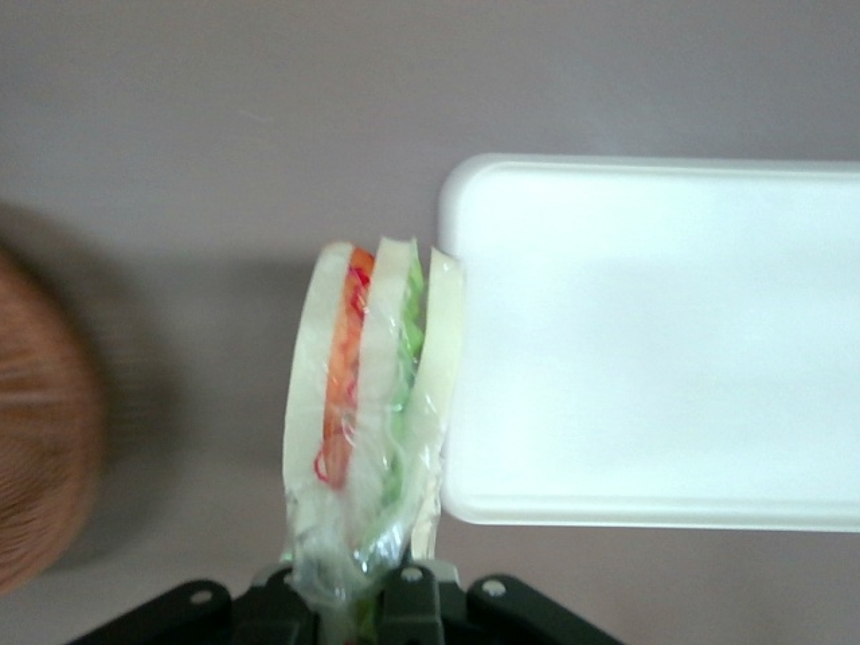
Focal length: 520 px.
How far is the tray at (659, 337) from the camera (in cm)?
39.1
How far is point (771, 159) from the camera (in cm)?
35.0
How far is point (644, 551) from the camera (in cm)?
41.2
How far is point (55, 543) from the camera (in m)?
0.35
